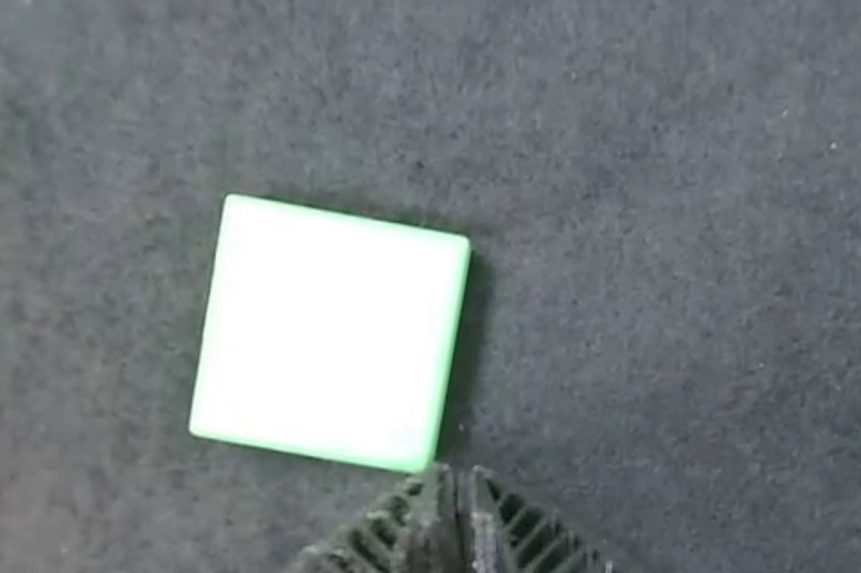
What width must the gripper clear to close on the green square at (x=331, y=331)? Use mm.
Answer: 36
Please tell me the depth of the green square at (x=331, y=331) as seen from the camera. Use mm.
Answer: 120
